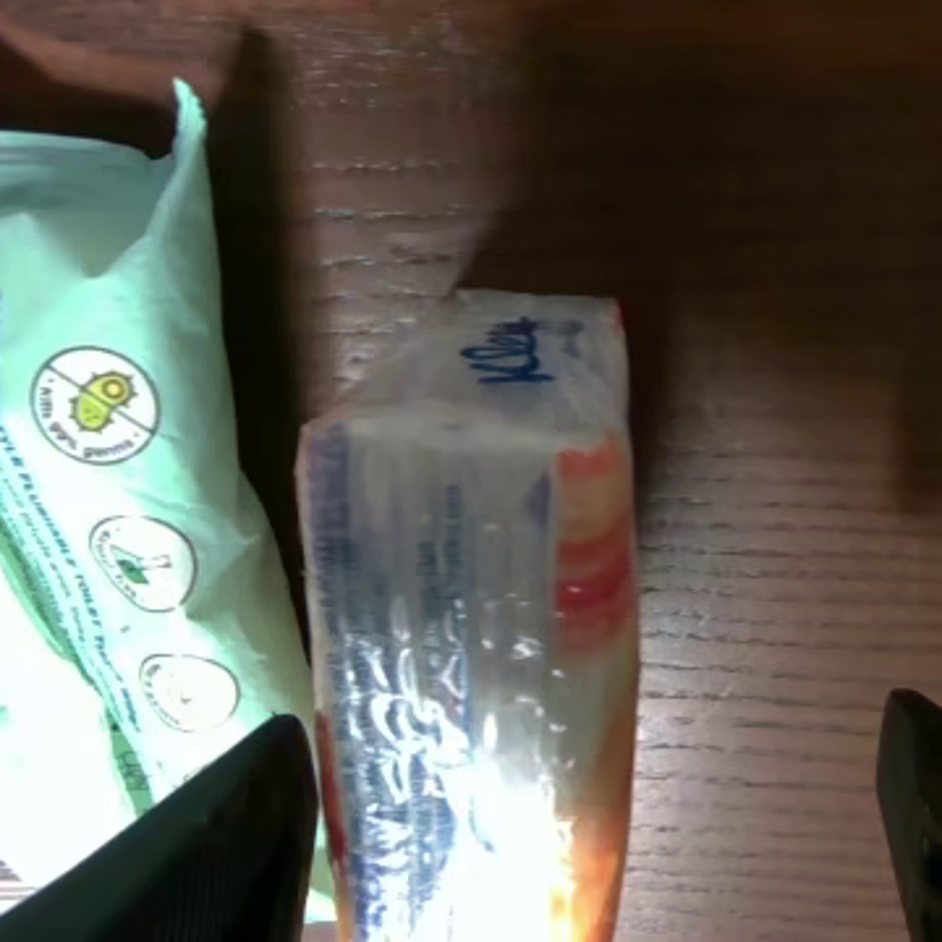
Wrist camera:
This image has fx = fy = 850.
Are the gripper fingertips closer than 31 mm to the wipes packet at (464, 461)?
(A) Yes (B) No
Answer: B
